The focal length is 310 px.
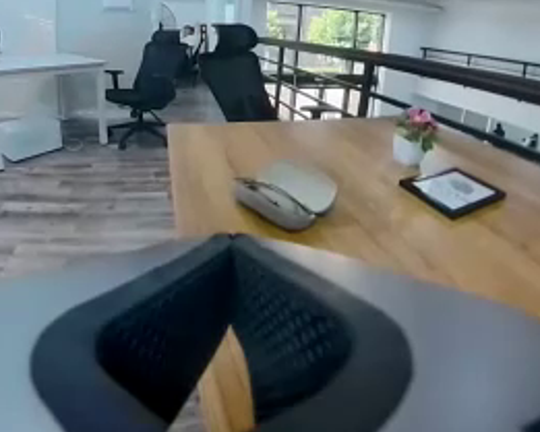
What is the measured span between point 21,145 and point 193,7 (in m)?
2.50

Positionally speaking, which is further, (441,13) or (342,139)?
(441,13)

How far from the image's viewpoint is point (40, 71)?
1.70 metres

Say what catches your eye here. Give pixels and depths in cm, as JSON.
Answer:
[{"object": "case", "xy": [286, 191], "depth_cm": 61.2}]

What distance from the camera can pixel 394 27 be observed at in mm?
5617

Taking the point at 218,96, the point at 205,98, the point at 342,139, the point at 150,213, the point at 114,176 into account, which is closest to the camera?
the point at 342,139

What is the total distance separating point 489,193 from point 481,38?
656.9 cm

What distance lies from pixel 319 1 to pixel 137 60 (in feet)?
12.70

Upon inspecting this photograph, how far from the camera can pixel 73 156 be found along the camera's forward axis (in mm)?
2287

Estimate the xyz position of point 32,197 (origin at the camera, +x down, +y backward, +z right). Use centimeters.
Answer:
(-0.8, -174.2, -150.6)

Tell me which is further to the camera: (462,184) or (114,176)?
(114,176)

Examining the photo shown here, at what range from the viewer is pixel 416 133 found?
0.72m

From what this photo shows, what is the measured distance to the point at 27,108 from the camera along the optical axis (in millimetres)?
2589

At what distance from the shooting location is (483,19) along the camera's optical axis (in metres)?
4.74

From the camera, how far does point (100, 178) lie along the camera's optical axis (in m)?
2.07

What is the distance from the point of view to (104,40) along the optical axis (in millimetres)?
2639

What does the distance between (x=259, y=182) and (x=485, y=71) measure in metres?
1.00

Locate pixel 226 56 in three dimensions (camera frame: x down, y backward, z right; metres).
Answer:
(-0.850, -1.533, -0.230)
